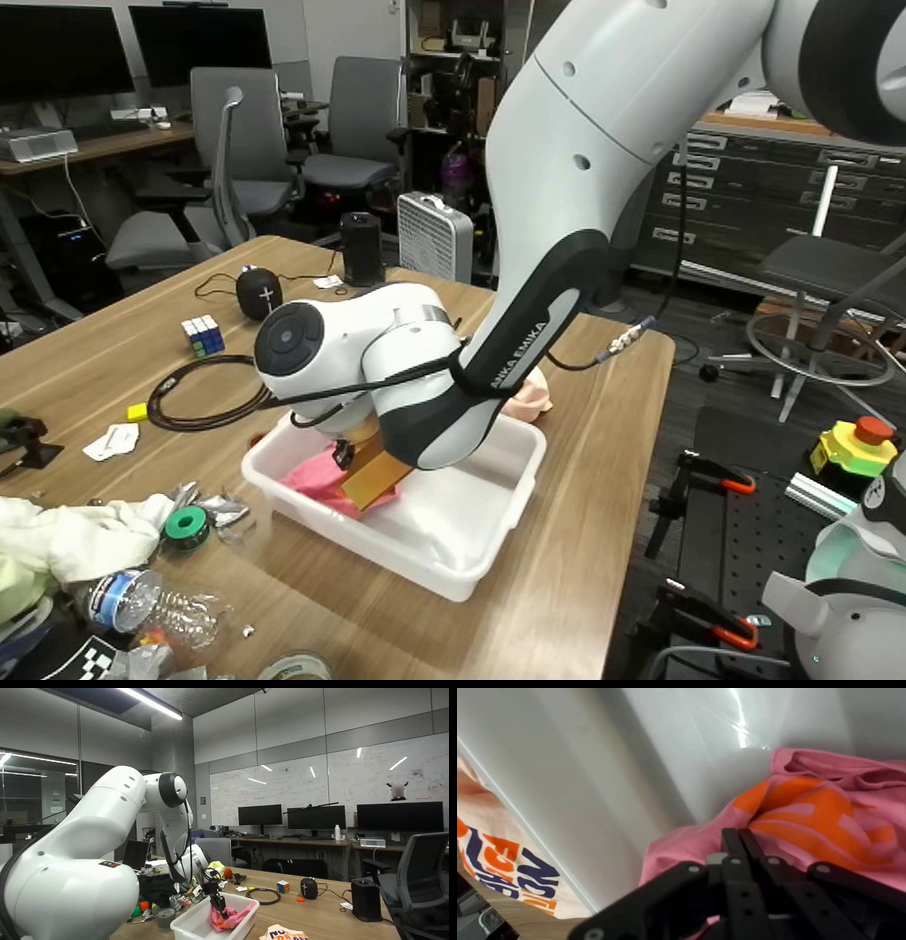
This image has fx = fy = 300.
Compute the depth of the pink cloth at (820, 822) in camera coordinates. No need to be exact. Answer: Along the camera's viewing axis, the pink cloth at (820, 822) is 17 centimetres out.
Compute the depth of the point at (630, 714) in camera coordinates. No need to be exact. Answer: Along the camera's viewing axis, the point at (630, 714) is 23 centimetres out.
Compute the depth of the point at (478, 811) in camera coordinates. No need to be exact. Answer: Along the camera's viewing axis, the point at (478, 811) is 28 centimetres out.
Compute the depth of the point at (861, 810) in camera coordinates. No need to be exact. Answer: Along the camera's viewing axis, the point at (861, 810) is 18 centimetres out.
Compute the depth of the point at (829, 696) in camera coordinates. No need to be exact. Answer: Along the camera's viewing axis, the point at (829, 696) is 17 centimetres out.
